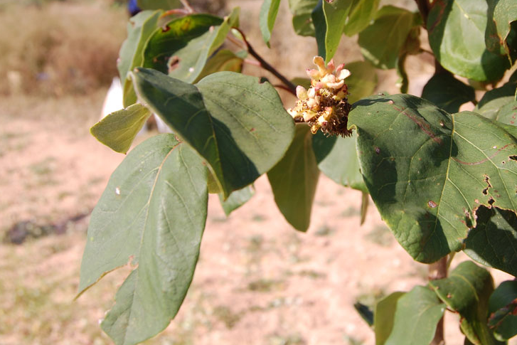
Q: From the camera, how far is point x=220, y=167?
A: 289 mm
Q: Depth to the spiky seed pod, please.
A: 328 mm
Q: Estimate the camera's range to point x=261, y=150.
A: 305 mm
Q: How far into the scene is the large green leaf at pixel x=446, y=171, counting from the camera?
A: 315 mm
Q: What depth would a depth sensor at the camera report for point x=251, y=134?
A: 310 mm
